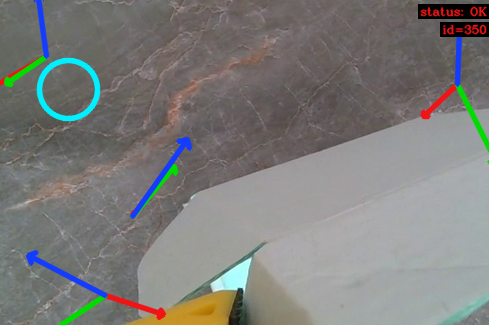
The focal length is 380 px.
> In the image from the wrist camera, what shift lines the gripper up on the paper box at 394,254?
0.022 m to the right, 0.029 m up
